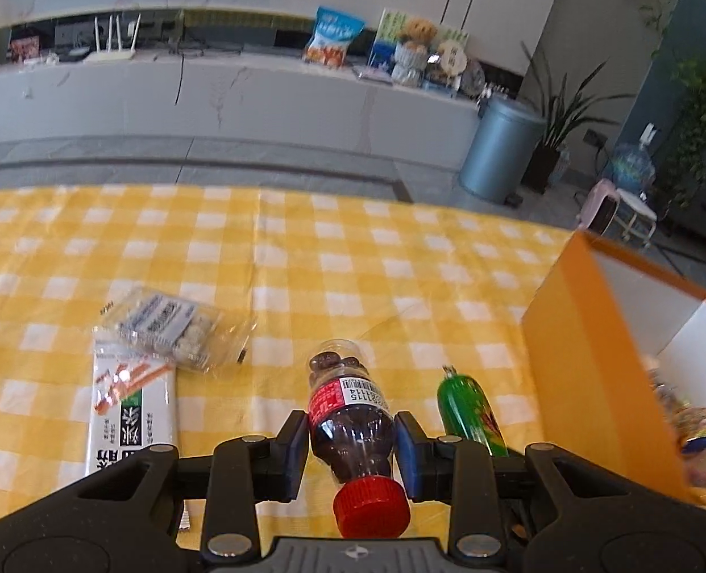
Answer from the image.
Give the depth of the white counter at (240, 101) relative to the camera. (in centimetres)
about 141.8 centimeters
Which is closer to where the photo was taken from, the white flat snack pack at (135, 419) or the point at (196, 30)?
the white flat snack pack at (135, 419)
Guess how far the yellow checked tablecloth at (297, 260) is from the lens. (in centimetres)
about 39.5 centimeters
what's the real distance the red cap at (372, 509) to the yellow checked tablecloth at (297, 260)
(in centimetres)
about 30.4 centimeters
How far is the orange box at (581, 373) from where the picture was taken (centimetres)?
about 27.6 centimeters
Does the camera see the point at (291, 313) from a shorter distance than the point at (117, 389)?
no
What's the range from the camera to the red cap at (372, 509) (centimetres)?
about 11.0 centimeters
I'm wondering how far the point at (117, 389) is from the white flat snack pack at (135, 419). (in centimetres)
about 2.7 centimeters
